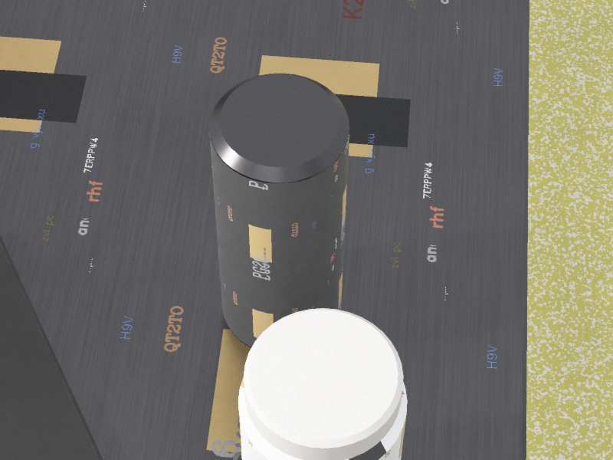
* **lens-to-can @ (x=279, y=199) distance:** 567 millimeters
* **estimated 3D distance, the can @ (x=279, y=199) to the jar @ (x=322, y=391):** 78 millimeters
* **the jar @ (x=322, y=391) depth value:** 532 millimeters
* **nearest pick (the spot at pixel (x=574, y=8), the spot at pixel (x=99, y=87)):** the spot at pixel (x=99, y=87)
